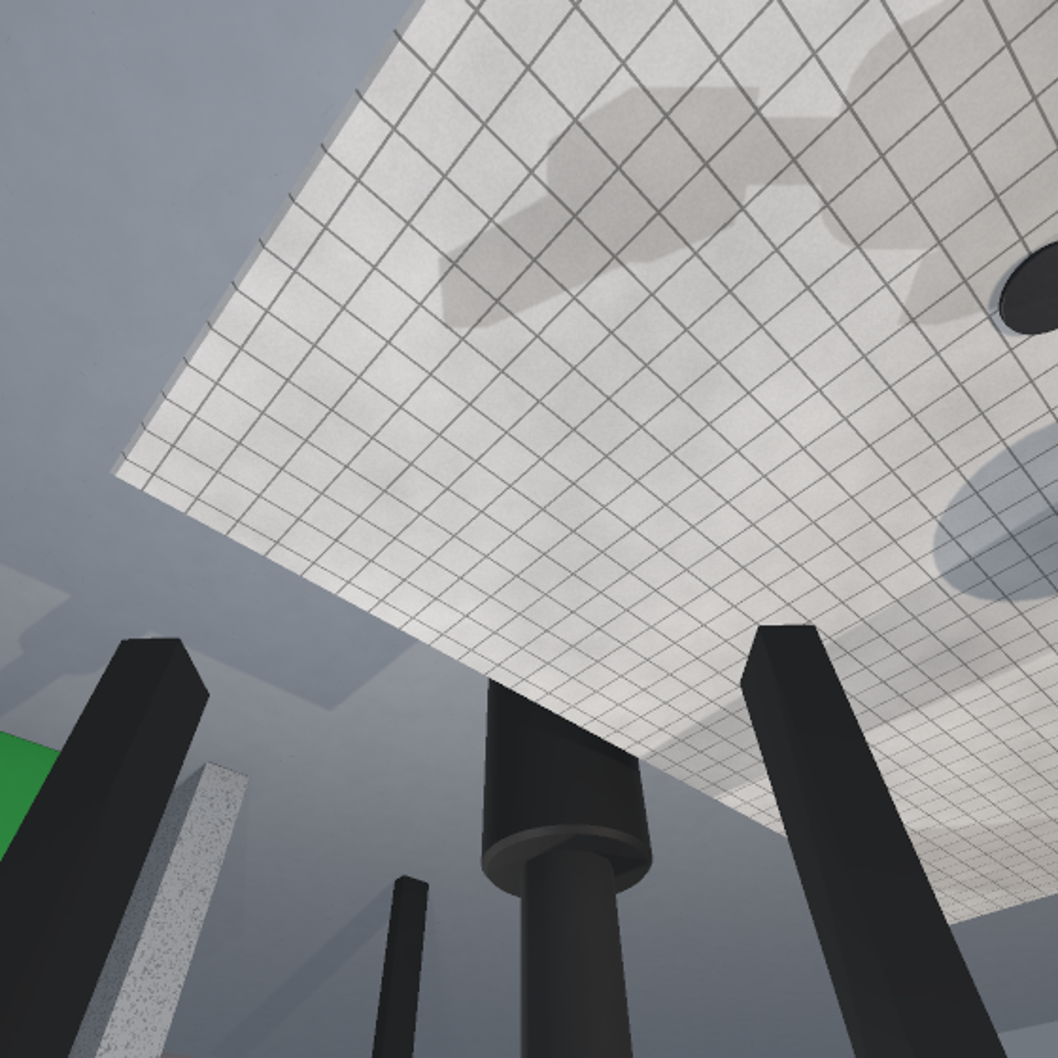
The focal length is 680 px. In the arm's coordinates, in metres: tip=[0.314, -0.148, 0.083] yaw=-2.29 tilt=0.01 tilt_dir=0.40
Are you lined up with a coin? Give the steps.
Coin: pixel (1032, 293)
Going straight down, the gripper lands at: (491, 376)
Gap right in the picture ~ 0.140 m
Gap up in the picture ~ 0.023 m
Picture right, in the arm's axes = (cos(yaw), sin(yaw)) = (cos(-2.29), sin(-2.29)) = (-0.659, -0.752)
Picture up, in the arm's axes = (-sin(yaw), cos(yaw)) = (0.752, -0.659)
Move = gap right * picture right + gap up * picture up = 0.140 * (-0.659, -0.752) + 0.023 * (0.752, -0.659) = (-0.075, -0.120) m
New position = tip + move = (0.314, -0.148) + (-0.075, -0.120) = (0.239, -0.268) m
Distance to move = sqrt((-0.075)**2 + (-0.120)**2) = 0.142 m
Lined up (within 0.02 m)? 0.142 >= 0.02, so no
